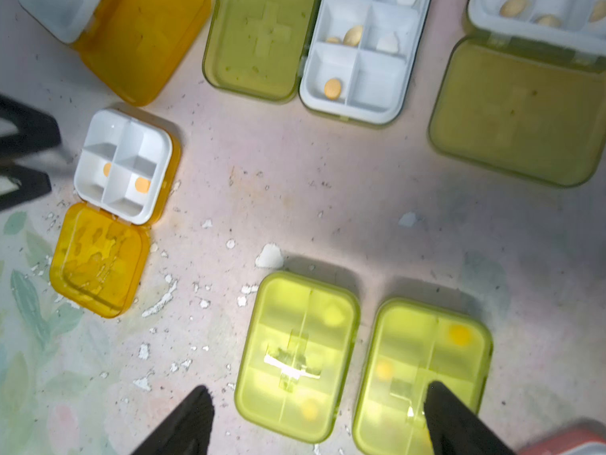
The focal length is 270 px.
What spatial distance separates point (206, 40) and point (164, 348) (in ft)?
0.73

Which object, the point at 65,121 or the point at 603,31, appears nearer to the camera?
the point at 603,31

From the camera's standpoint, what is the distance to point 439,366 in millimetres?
157

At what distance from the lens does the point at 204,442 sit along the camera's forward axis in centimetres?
8.7

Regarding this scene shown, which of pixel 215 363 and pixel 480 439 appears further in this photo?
pixel 215 363

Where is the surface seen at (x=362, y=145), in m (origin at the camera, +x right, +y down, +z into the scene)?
(0.042, -0.052, 0.188)

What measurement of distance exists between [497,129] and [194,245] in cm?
22.3

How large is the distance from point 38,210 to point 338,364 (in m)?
0.27

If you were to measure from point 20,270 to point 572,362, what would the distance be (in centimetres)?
42.3

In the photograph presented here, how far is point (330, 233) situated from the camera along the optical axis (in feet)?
0.63

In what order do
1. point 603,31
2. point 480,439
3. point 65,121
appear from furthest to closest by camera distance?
point 65,121, point 603,31, point 480,439

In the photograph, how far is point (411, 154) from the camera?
182mm

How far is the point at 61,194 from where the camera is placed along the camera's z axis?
23.2 centimetres

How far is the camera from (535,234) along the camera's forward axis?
168 mm

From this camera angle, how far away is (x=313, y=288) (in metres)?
0.17

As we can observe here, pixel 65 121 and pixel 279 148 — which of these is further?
pixel 65 121

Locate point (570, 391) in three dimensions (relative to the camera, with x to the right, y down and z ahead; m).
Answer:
(0.172, 0.098, 0.163)

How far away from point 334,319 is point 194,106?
17.9 cm

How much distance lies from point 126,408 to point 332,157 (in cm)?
24.6

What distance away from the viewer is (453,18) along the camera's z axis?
7.05 inches

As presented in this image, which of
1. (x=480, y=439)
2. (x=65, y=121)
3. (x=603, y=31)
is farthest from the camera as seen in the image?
(x=65, y=121)

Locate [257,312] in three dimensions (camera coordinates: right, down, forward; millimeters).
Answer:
(-30, 53, 178)

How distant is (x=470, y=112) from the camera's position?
0.575ft
